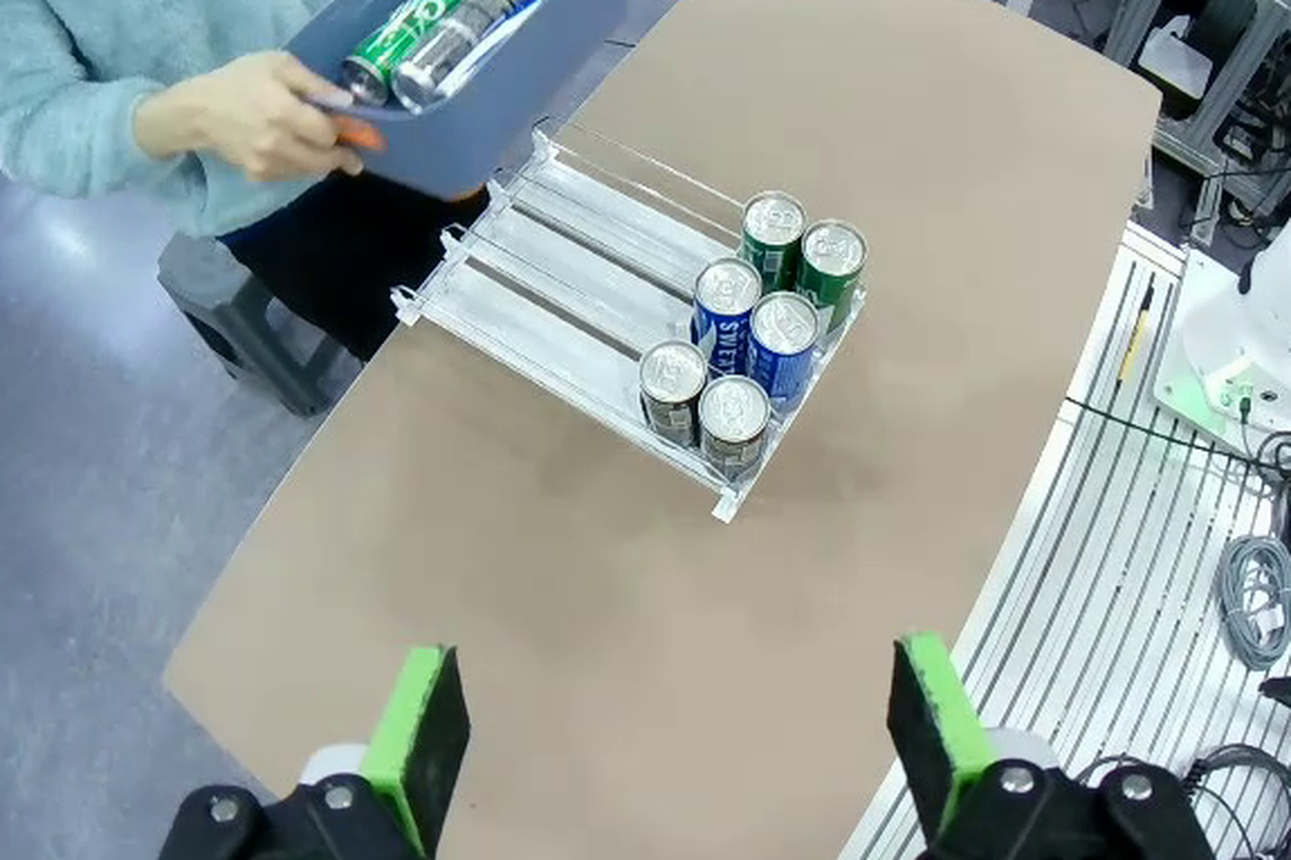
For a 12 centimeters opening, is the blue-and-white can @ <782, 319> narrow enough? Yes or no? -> Yes.
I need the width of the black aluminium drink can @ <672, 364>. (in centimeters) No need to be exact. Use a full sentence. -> The width of the black aluminium drink can @ <672, 364> is 4 centimeters.
